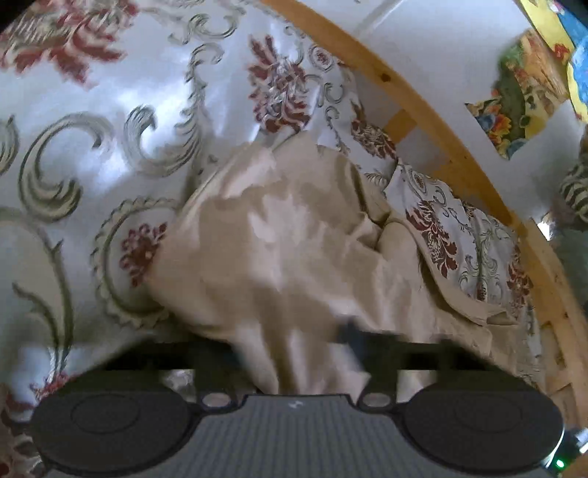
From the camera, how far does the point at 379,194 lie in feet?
1.183

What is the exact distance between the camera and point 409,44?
459 mm

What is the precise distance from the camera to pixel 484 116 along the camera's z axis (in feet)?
1.771

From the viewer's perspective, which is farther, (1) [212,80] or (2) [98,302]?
(1) [212,80]

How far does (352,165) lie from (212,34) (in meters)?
0.247

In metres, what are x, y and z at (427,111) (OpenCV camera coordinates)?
(0.308, -0.336, 0.520)

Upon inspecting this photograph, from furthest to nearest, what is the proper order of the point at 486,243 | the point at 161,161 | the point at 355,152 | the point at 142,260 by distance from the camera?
1. the point at 486,243
2. the point at 355,152
3. the point at 161,161
4. the point at 142,260

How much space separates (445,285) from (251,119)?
0.315 meters

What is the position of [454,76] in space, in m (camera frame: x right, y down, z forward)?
(0.398, -0.451, 0.489)

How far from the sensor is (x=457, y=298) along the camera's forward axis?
33.5 centimetres

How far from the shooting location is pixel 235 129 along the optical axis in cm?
24.3

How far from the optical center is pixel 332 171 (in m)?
0.335

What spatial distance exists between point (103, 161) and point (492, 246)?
0.708 m

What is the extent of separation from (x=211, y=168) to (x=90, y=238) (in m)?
0.127

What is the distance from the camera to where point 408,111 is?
52.8 cm

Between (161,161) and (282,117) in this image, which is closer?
(161,161)

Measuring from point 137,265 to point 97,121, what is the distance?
0.308 feet

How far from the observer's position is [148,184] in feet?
0.520

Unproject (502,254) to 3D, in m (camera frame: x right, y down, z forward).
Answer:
(0.507, -0.002, 0.530)

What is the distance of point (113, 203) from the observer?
0.132m

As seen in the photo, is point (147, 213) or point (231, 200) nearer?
point (147, 213)

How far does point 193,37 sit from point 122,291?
0.853 ft

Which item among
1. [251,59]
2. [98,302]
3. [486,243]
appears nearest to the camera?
[98,302]
